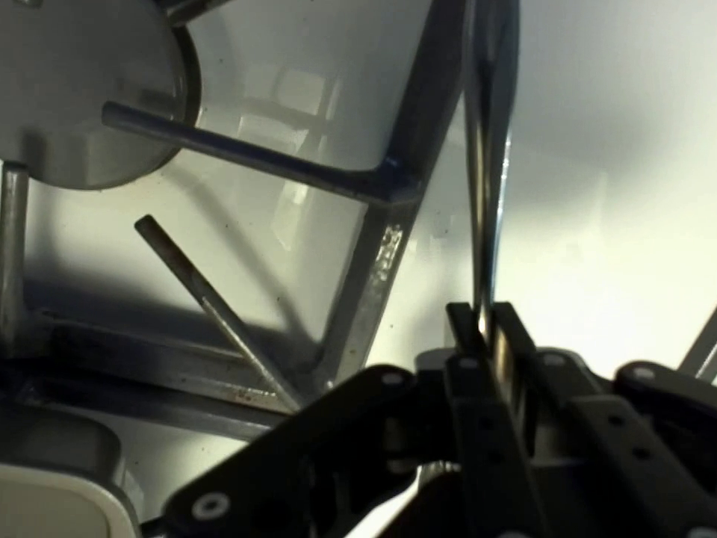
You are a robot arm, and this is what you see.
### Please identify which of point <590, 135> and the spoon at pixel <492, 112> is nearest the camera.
spoon at pixel <492, 112>

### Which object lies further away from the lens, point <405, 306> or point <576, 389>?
point <405, 306>

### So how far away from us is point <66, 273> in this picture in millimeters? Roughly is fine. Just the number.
249

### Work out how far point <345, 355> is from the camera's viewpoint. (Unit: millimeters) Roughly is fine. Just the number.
234

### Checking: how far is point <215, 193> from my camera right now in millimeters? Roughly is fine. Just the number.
237

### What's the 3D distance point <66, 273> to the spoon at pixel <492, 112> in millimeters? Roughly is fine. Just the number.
200

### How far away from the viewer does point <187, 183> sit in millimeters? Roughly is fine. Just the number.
234

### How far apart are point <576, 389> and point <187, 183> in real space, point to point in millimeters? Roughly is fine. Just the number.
180

